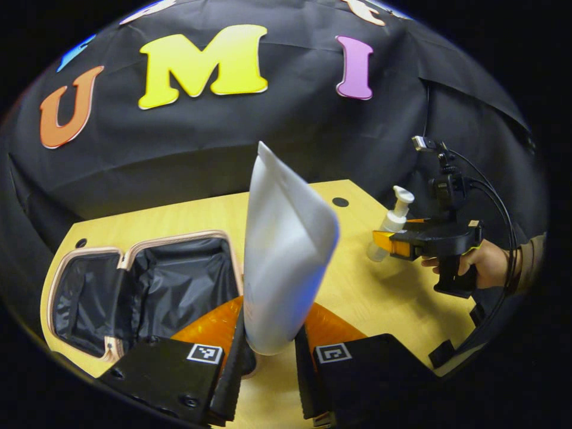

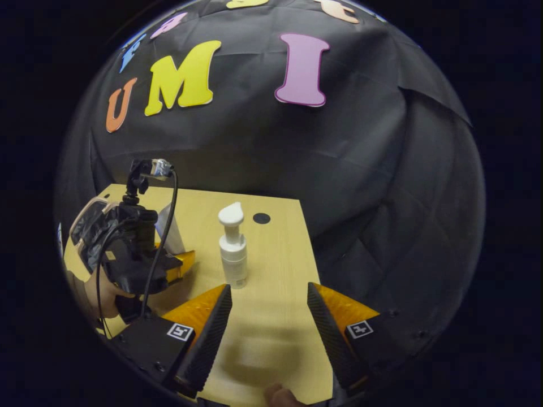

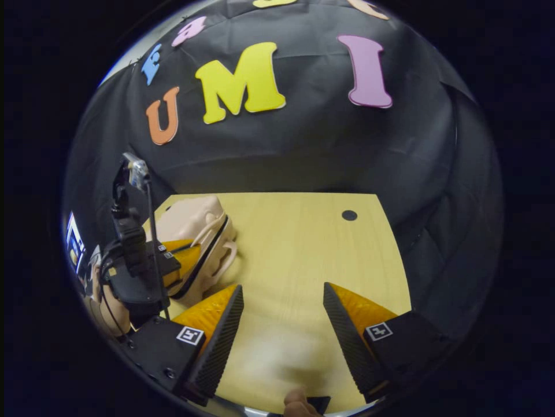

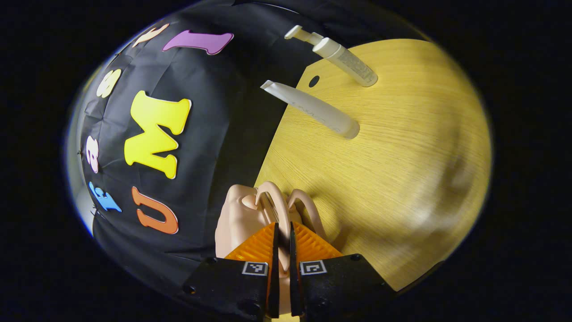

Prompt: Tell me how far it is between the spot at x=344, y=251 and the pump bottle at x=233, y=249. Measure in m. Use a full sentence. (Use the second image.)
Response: As the crow flies, the spot at x=344, y=251 to the pump bottle at x=233, y=249 is 0.829 meters.

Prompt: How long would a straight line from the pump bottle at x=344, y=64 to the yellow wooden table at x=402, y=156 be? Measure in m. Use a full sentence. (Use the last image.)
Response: From the pump bottle at x=344, y=64 to the yellow wooden table at x=402, y=156 it is 0.195 meters.

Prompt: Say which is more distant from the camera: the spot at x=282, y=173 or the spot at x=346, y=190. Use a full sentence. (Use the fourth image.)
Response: From the camera's viewpoint, the farther of the spot at x=282, y=173 and the spot at x=346, y=190 is the spot at x=282, y=173.

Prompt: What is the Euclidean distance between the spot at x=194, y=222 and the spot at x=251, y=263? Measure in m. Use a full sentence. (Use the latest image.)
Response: The spot at x=194, y=222 and the spot at x=251, y=263 sit about 0.681 meters from each other.

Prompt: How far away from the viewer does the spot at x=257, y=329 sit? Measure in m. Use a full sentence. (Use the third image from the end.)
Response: Seen from the camera, the spot at x=257, y=329 lies at a depth of 0.272 meters.

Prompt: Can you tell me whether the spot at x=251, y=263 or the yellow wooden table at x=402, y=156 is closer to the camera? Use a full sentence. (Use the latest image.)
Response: When the spot at x=251, y=263 and the yellow wooden table at x=402, y=156 are compared by distance to the camera, the closer is the spot at x=251, y=263.

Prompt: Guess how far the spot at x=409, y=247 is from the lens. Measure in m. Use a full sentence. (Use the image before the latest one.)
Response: Looking through the camera, the spot at x=409, y=247 is about 0.860 meters away.

